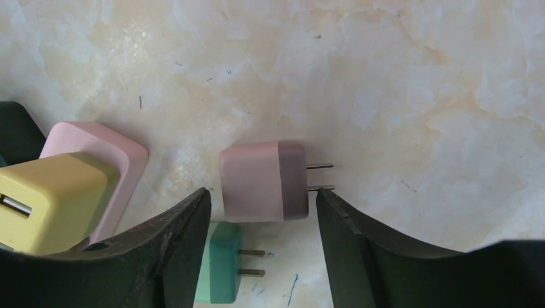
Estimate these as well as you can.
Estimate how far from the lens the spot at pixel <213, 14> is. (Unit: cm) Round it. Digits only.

16

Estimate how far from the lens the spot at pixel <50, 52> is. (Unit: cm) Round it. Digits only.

16

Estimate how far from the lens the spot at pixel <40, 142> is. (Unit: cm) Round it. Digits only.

16

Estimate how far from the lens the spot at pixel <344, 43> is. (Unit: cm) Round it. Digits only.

16

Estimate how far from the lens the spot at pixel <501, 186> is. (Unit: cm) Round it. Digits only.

17

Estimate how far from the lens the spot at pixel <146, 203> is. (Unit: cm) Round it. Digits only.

17

